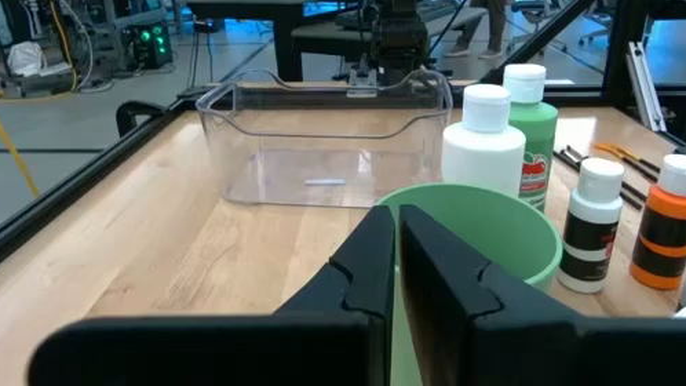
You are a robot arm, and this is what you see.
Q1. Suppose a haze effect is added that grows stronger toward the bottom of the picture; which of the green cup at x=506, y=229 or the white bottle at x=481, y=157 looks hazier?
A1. The green cup

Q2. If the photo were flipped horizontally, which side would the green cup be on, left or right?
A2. Left

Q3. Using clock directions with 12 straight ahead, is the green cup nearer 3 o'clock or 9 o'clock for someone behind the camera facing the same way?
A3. 3 o'clock

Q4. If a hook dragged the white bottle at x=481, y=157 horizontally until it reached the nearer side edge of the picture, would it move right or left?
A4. Right

